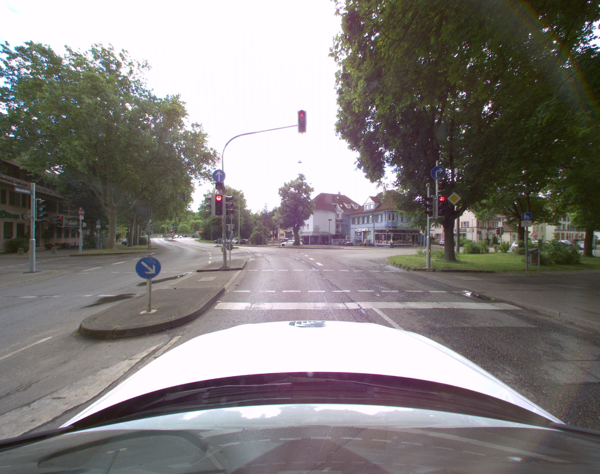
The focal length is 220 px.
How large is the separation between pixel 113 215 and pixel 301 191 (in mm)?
23443

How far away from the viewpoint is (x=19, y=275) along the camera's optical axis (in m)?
9.65

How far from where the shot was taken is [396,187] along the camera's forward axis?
16.9m

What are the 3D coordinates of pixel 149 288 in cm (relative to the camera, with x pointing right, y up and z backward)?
(-485, -165, -703)

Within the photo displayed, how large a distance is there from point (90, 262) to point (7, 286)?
9556mm

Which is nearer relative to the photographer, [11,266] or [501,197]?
[11,266]

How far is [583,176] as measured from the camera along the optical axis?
1354 centimetres

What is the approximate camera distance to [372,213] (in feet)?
156

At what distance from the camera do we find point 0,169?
70.2 feet

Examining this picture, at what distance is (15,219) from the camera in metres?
22.0

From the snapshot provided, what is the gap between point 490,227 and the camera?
5139cm

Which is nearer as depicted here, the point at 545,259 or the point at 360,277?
the point at 360,277

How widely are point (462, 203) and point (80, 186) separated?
4039cm

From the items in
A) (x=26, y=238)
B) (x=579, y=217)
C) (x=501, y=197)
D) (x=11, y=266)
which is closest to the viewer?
(x=11, y=266)

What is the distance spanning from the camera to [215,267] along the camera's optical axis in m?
10.9

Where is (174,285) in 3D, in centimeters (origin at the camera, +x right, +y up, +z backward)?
(-429, -161, -744)

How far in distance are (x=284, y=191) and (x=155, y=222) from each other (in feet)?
134

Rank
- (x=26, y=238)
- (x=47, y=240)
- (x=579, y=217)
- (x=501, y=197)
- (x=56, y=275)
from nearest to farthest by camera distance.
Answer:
(x=56, y=275)
(x=579, y=217)
(x=501, y=197)
(x=26, y=238)
(x=47, y=240)

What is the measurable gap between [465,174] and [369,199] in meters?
39.3

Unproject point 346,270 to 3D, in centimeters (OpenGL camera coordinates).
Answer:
(194, -157, -1025)

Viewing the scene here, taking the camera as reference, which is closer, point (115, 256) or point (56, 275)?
point (56, 275)

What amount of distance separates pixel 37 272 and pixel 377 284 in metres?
14.8

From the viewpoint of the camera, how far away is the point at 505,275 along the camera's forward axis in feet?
32.3
